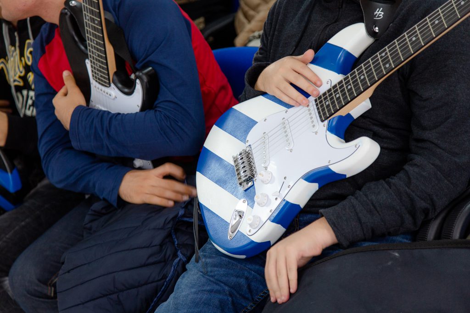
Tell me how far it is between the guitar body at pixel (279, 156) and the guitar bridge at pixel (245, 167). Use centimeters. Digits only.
6.6

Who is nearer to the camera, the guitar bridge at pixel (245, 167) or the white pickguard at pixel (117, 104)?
guitar bridge

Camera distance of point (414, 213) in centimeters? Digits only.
102.7

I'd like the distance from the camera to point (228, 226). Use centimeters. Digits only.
113.5

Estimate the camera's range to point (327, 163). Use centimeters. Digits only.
106.9

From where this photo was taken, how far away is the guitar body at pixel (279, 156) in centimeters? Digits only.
111.9

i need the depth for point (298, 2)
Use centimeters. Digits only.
122.5

